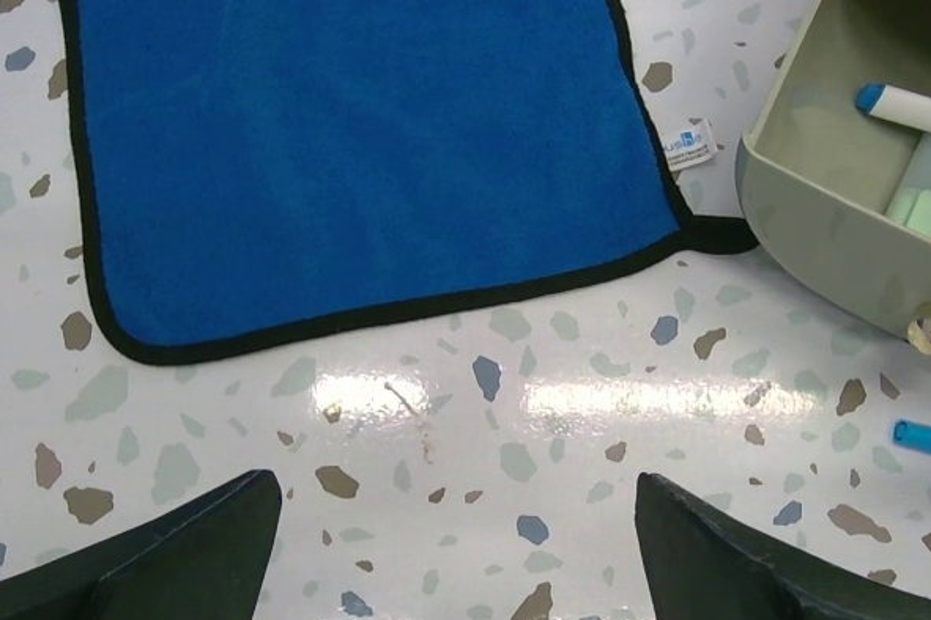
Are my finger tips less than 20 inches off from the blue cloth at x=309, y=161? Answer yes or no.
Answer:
Yes
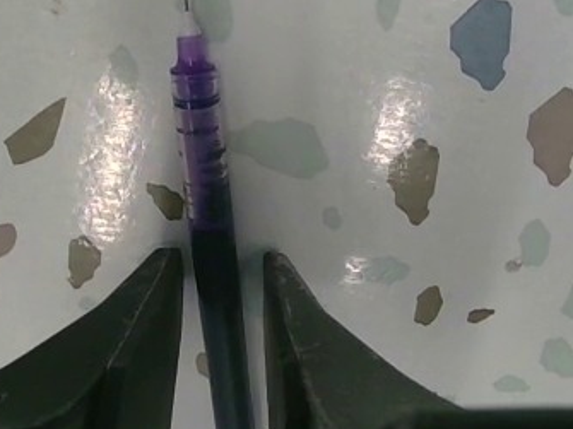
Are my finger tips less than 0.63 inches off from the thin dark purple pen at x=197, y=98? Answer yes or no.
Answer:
No
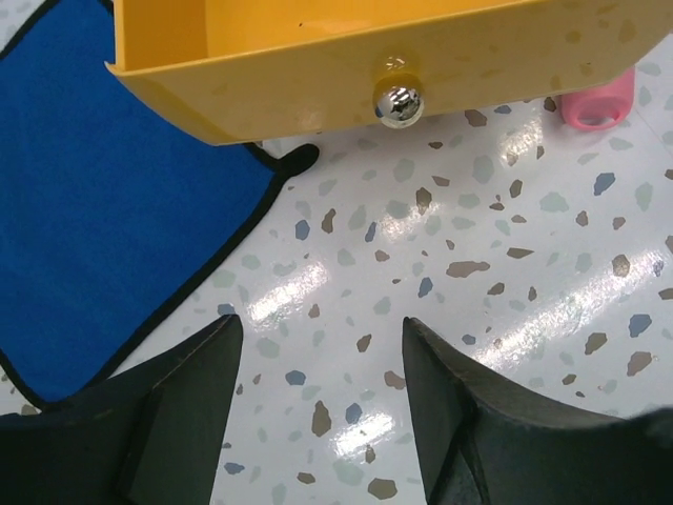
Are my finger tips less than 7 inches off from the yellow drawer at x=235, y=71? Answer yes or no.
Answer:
Yes
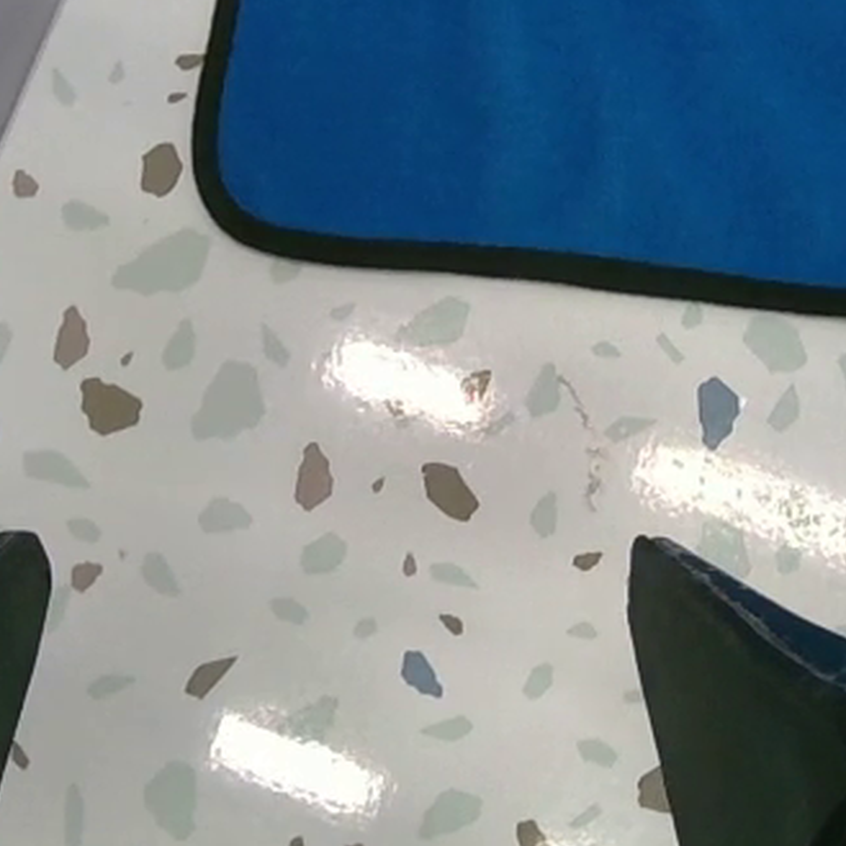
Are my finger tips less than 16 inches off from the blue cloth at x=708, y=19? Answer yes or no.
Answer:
Yes
